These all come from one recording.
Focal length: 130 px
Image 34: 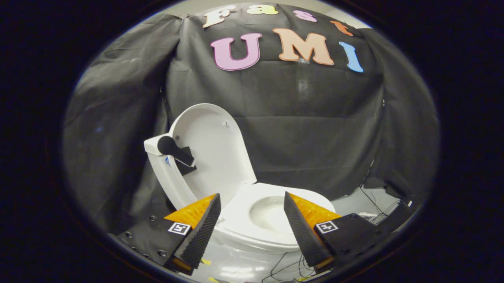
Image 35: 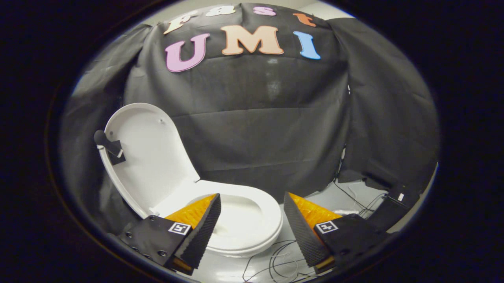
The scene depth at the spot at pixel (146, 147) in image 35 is 35 centimeters.
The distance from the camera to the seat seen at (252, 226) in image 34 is 33 centimeters.
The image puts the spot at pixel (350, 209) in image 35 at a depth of 60 centimeters.
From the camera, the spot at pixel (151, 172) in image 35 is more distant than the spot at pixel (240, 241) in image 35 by 13 centimeters.
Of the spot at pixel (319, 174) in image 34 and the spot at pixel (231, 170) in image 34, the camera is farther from the spot at pixel (319, 174) in image 34.
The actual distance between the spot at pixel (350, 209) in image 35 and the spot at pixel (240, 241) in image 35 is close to 82 centimeters.
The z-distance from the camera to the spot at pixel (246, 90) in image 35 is 65 centimeters.
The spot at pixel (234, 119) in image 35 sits 70 centimeters from the camera.
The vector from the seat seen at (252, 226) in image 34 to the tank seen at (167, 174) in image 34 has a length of 30 centimeters.
